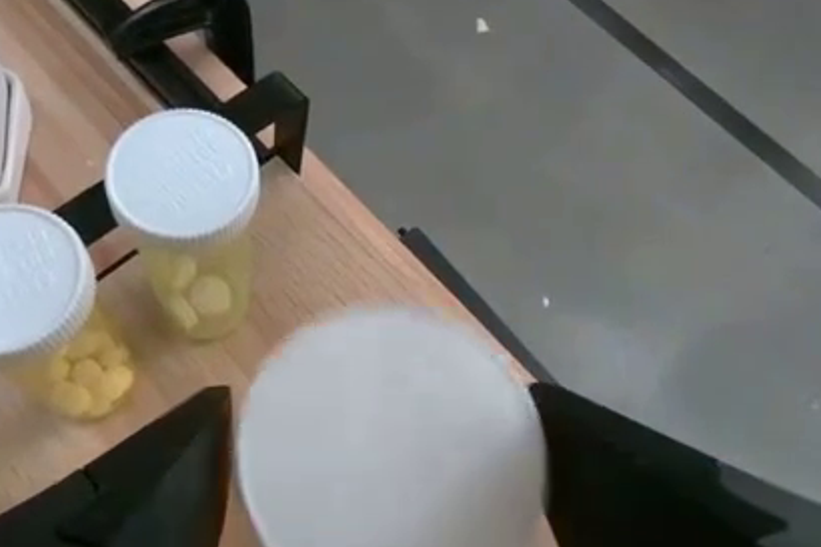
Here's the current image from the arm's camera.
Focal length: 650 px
[request] Taking the bottle at <183, 169> as the reference point, is the white cap at <5, 277> to the right or to the left in the picture? Format: JSON
[reply] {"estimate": "left"}
[request] If the robot picked up the bottle at <183, 169>, which way would it have to carry it in the image to reach the white cap at <5, 277>, down or up? Format: JSON
[reply] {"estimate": "down"}
